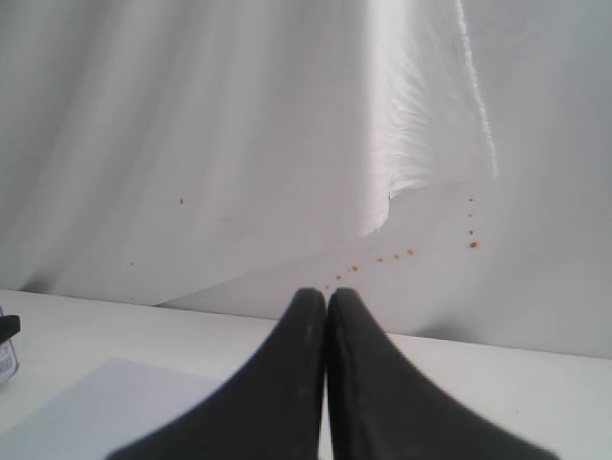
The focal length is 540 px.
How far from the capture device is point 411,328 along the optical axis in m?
0.76

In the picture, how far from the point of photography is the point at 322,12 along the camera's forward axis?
629mm

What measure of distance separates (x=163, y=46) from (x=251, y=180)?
0.21 meters

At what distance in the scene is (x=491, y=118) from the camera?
62.3 centimetres

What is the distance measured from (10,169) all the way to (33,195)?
5.5 cm

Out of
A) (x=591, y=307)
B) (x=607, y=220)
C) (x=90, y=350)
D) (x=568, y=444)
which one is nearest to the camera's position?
(x=568, y=444)

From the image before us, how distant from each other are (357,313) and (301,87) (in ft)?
1.97

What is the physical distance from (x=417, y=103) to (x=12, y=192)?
26.82 inches

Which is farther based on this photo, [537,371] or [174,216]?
[174,216]

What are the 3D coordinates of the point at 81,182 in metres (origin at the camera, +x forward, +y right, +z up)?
(0.847, -0.350, 0.074)

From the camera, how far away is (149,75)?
0.74m

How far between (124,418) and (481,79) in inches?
22.25

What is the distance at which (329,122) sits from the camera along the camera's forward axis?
67.7 cm

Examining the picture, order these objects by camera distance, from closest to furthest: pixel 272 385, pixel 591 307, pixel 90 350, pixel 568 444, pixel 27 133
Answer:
pixel 272 385, pixel 568 444, pixel 591 307, pixel 90 350, pixel 27 133

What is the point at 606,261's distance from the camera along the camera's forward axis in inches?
25.44

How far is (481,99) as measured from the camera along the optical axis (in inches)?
24.32

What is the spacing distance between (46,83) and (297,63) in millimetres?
400

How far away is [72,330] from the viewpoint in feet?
2.72

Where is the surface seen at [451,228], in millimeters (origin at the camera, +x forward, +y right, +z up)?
(690, 188, 2)

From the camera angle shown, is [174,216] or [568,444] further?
[174,216]

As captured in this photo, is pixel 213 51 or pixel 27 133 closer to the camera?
pixel 213 51

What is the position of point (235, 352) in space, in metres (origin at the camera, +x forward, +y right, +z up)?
(0.750, -0.096, -0.168)

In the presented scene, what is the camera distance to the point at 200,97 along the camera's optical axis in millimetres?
725
